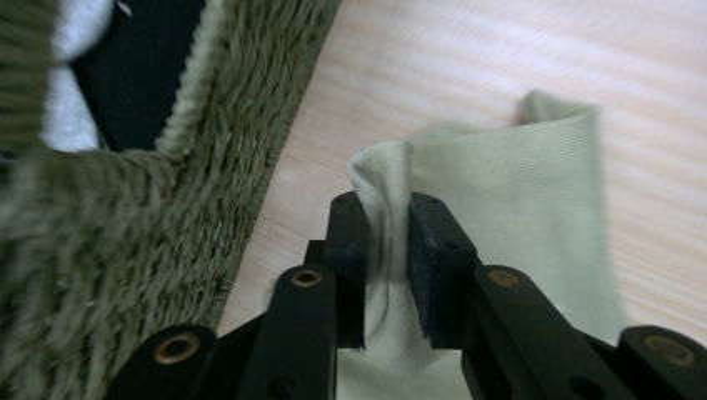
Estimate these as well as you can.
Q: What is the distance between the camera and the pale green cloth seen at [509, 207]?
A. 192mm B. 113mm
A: B.
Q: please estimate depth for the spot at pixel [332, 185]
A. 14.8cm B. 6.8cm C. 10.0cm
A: A.
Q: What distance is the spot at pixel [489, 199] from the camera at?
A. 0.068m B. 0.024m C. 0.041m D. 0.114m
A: D.
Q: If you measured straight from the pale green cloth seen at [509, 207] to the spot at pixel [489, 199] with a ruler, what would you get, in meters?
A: 0.007m
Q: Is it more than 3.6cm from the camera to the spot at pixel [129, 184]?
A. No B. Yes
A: B.
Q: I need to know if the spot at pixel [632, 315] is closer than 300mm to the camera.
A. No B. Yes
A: B.
